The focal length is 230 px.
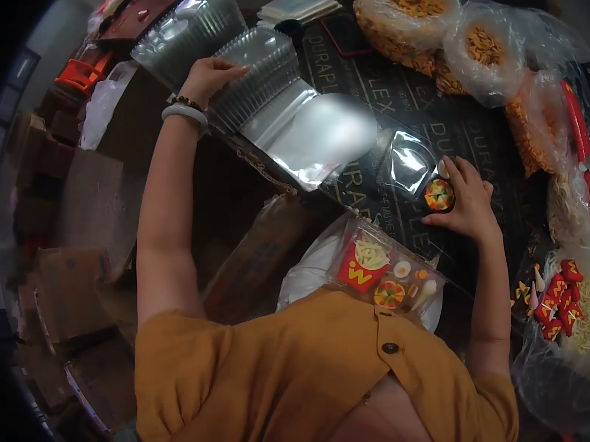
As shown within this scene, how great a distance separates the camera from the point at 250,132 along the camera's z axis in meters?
0.42

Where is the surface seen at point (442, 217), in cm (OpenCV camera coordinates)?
(24.1, -0.6, 31.6)

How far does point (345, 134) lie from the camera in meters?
0.39

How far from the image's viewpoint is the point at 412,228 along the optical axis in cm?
35.7

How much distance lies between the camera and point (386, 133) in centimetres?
37.4

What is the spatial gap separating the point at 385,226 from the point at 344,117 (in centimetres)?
21.7

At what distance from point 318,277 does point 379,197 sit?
0.20 m

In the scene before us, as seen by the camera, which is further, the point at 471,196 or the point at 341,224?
the point at 341,224

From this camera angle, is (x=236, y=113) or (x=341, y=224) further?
(x=341, y=224)

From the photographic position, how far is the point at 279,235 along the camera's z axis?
1.594ft

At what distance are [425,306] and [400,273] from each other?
9.0 cm

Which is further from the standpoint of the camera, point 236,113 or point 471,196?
point 236,113

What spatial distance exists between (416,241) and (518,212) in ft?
0.91

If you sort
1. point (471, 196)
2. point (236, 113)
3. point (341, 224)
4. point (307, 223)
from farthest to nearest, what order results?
point (307, 223)
point (341, 224)
point (236, 113)
point (471, 196)

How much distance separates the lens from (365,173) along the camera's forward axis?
1.241ft

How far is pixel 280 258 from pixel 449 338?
57.8 cm

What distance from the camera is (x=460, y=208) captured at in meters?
0.29

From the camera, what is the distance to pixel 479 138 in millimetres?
337

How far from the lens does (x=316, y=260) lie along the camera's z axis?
0.49m

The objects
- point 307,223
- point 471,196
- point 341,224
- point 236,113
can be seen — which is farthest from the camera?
point 307,223

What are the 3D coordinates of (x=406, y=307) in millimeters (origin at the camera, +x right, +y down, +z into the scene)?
(199, 160, 358)

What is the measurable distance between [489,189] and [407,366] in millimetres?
311

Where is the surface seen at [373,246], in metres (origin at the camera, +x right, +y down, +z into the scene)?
(0.136, 0.046, 0.377)
